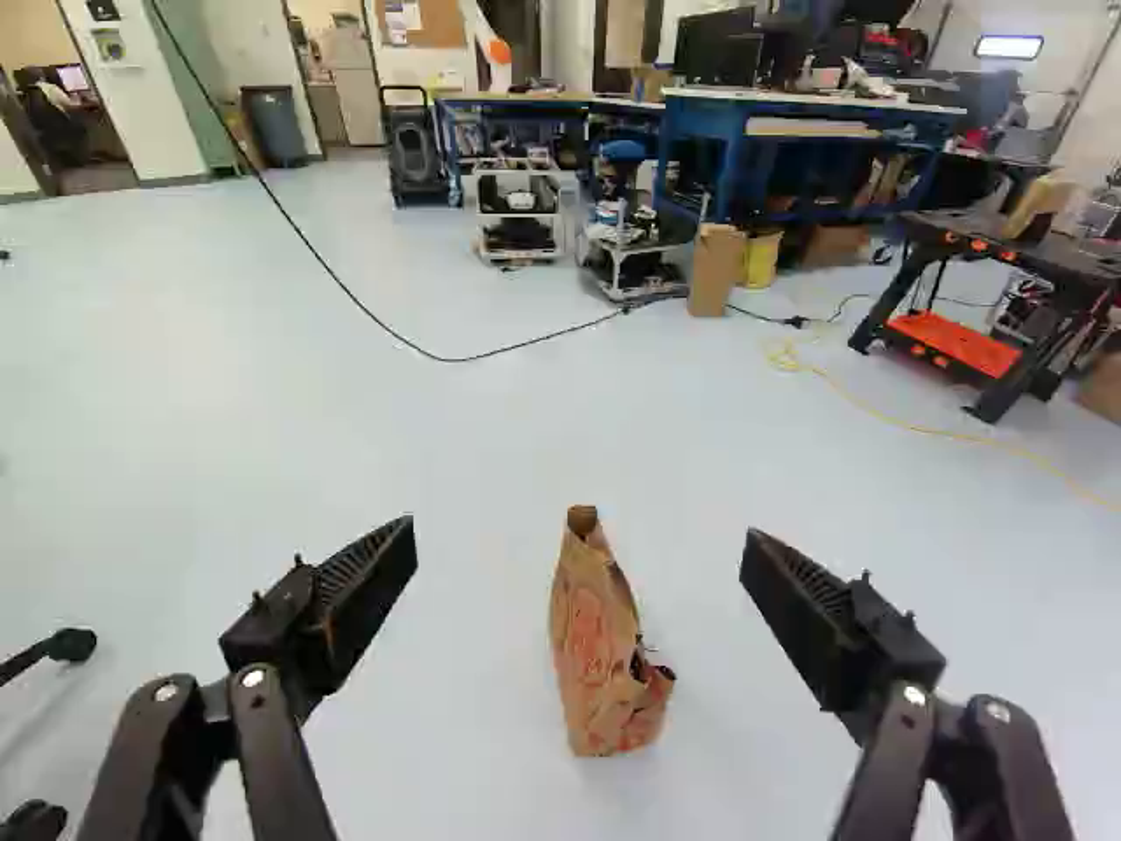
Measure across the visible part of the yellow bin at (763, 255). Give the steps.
True size: about 31.2 cm
Edge pixels: (760, 287), (765, 235)
Apparent size = sqrt((765 - 760)^2 + (287 - 235)^2) = 52 px
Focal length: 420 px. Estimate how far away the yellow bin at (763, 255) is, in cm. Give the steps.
Distance = focal length * true size / apparent size = 420 * 31.2 / 52 = 252.0 cm
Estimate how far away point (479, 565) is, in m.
1.131
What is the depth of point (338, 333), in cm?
210.6
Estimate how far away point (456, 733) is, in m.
0.833
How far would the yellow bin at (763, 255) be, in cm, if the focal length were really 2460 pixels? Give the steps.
Distance = focal length * true size / apparent size = 2460 * 31.2 / 52 = 1476.0 cm
